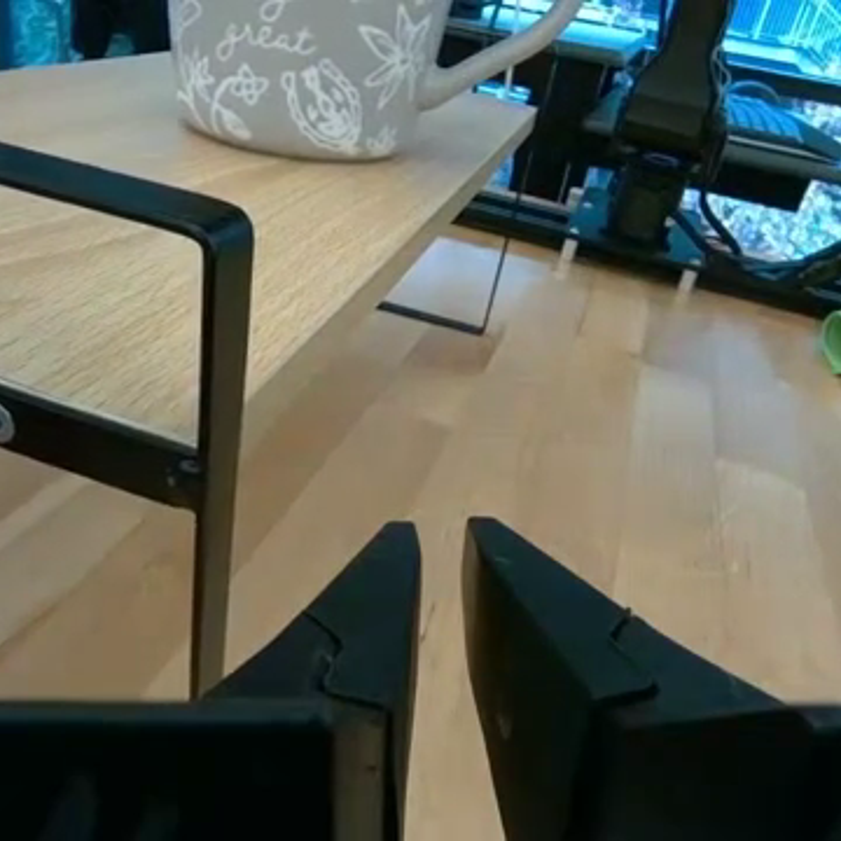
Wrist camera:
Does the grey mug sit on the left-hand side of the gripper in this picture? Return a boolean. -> true
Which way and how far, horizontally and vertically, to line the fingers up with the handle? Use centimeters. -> 1.7 cm to the right; 8.0 cm up
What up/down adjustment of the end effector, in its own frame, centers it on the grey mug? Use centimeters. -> 8.0 cm up
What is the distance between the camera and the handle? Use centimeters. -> 26.6 cm
